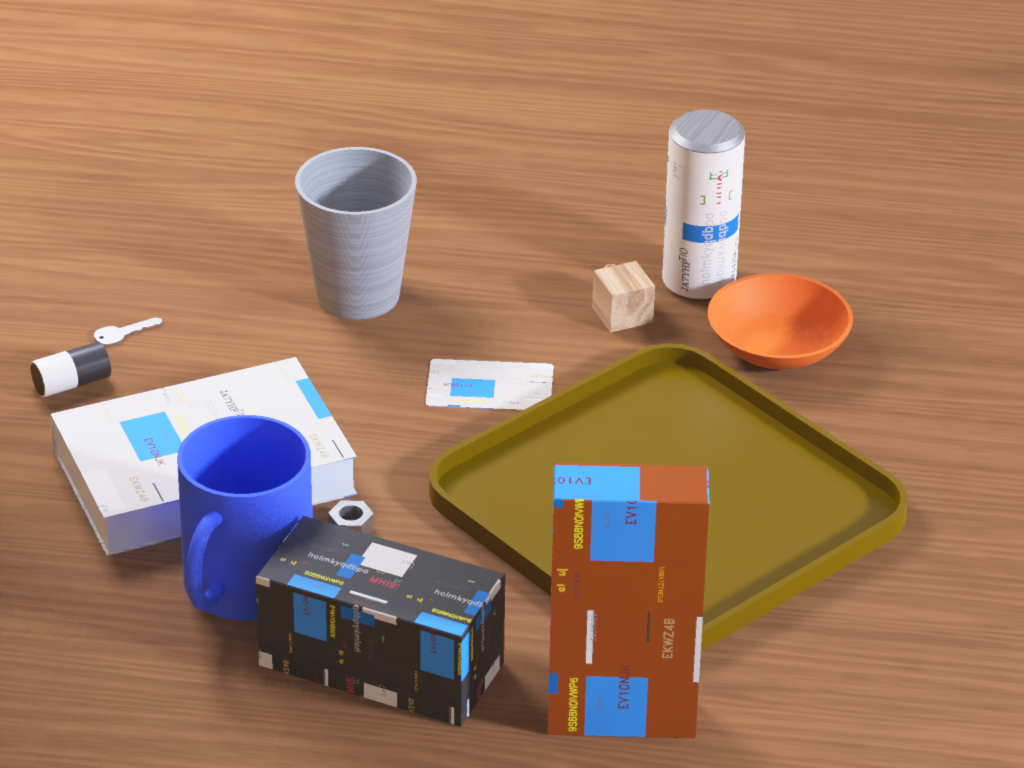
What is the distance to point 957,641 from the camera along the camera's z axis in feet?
7.53

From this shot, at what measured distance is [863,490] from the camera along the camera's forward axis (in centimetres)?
241.1

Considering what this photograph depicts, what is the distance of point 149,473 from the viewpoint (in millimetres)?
2368

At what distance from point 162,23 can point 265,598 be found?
2.588 ft

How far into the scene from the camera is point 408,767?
2193mm

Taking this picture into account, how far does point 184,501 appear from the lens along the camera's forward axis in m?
2.27

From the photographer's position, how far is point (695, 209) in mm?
2536

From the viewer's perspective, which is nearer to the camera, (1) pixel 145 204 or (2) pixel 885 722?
(2) pixel 885 722

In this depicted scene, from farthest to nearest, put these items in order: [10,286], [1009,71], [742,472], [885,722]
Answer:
[1009,71] → [10,286] → [742,472] → [885,722]

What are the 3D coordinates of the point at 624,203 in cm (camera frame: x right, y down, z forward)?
(8.4, -13.5, 268.7)

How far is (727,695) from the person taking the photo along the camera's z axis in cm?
225.0

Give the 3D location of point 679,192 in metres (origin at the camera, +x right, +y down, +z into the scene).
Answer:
(0.118, -0.135, 2.536)

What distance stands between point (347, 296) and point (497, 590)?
39.4cm

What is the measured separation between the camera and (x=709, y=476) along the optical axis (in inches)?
95.30

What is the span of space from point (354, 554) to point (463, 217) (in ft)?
1.61

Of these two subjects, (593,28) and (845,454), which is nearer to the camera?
(845,454)

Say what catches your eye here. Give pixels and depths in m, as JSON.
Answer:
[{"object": "box", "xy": [627, 599], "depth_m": 2.151}, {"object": "battery", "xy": [70, 369], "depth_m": 2.477}]

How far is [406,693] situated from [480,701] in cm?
4.9
